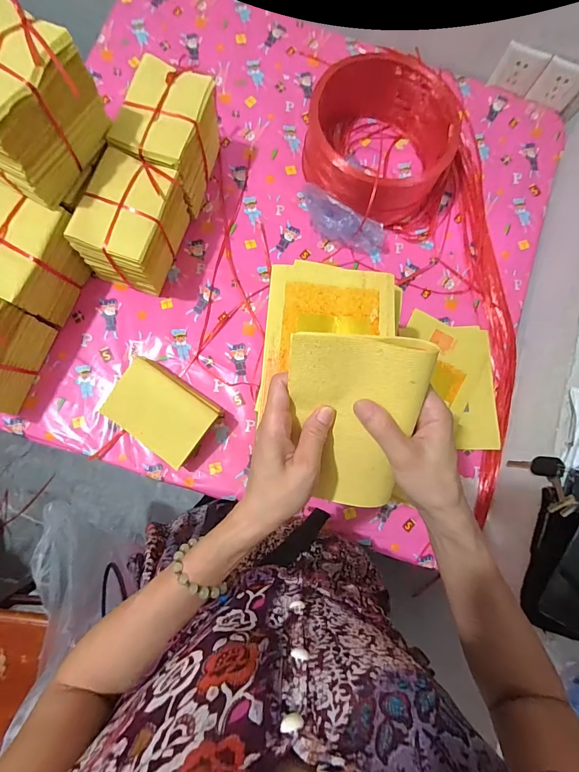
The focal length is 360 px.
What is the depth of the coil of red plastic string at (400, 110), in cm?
68.6
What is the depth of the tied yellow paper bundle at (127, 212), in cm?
61.2
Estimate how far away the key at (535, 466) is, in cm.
56.6
